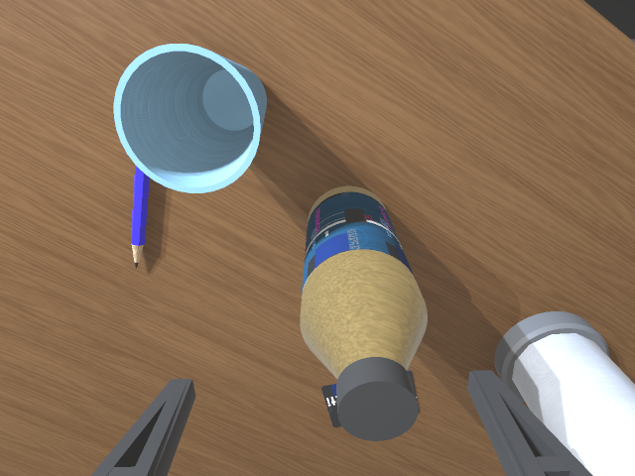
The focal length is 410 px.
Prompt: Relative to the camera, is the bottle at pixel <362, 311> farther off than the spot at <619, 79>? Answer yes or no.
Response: no

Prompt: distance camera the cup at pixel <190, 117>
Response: Roughly 26 centimetres from the viewpoint.

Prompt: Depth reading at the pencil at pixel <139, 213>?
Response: 31 centimetres, roughly.

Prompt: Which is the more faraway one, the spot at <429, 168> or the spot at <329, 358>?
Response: The spot at <429, 168> is the farther one.

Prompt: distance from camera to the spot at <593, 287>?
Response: Maybe 35 centimetres.

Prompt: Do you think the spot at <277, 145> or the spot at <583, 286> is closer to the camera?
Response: That would be the spot at <277, 145>.

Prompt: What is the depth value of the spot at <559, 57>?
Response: Approximately 27 centimetres.

